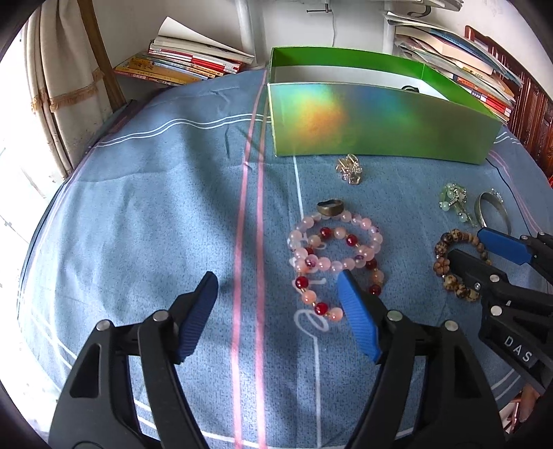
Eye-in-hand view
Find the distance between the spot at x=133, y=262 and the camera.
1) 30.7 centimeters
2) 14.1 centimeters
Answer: 2) 14.1 centimeters
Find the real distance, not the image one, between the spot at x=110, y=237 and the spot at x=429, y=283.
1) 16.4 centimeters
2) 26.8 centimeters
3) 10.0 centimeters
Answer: 2) 26.8 centimeters
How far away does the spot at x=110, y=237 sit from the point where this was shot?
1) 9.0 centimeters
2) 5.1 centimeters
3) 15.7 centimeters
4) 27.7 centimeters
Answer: 3) 15.7 centimeters
